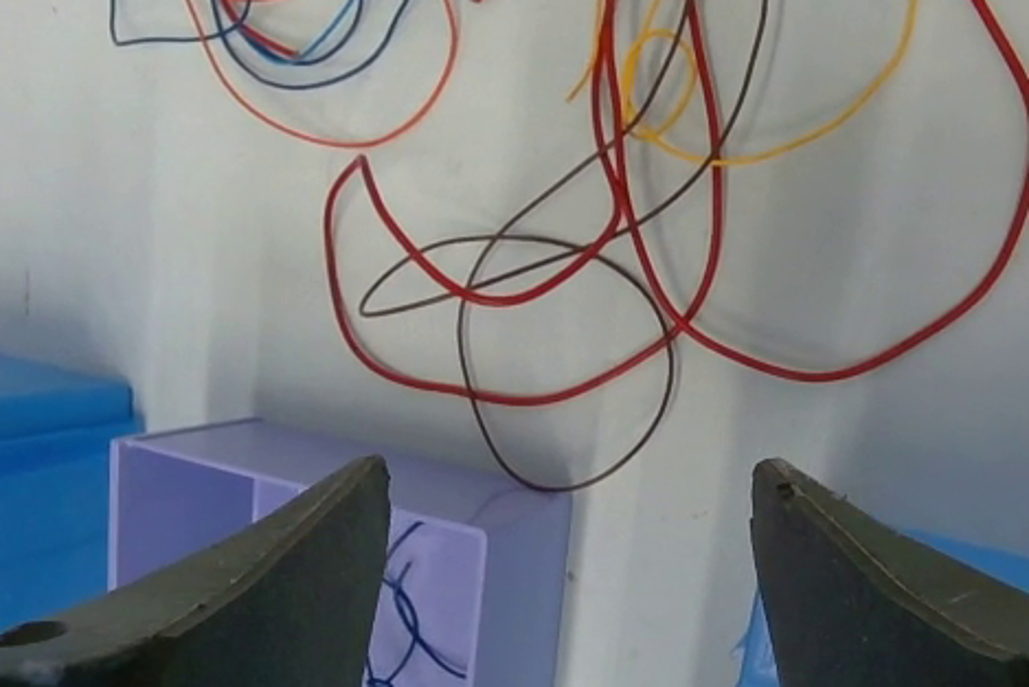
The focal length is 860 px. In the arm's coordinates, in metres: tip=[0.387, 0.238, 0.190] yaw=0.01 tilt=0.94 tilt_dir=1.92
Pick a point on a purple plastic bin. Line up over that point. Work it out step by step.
Purple plastic bin: pixel (483, 549)
Where the gripper would land: (773, 416)
Offset right in the picture ≈ -0.075 m
Offset up in the picture ≈ -0.039 m
Picture right, in the arm's axes = (cos(yaw), sin(yaw)) = (cos(0.01), sin(0.01)) = (1.000, 0.010)
Picture up, in the arm's axes = (-sin(yaw), cos(yaw)) = (-0.010, 1.000)
Move = offset right · picture right + offset up · picture up = -0.075 · (1.000, 0.010) + (-0.039) · (-0.010, 1.000) = (-0.075, -0.040) m
Target = tip + move = (0.387, 0.238) + (-0.075, -0.040) = (0.312, 0.198) m
Distance to move = √((-0.075)² + (-0.040)²) = 0.085 m
Lined up before moving (within 0.02 m)? 0.085 ≥ 0.02, so no
